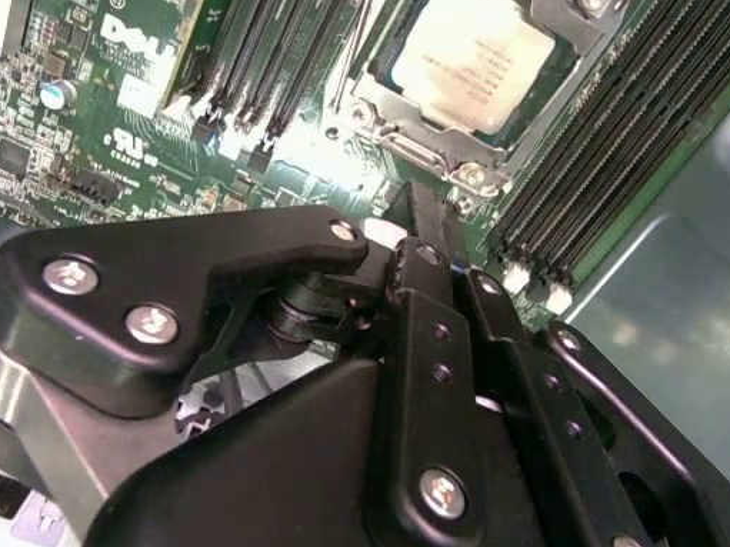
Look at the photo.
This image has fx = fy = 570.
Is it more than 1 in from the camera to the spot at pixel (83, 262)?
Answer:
Yes.
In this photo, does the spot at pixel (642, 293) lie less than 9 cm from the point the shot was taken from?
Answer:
No.
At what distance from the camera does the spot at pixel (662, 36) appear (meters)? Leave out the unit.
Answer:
0.181
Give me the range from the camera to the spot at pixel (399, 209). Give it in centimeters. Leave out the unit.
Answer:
15.5
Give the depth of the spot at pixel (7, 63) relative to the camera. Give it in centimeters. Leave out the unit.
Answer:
19.8
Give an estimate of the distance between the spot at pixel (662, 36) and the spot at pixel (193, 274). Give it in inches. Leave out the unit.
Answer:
7.0
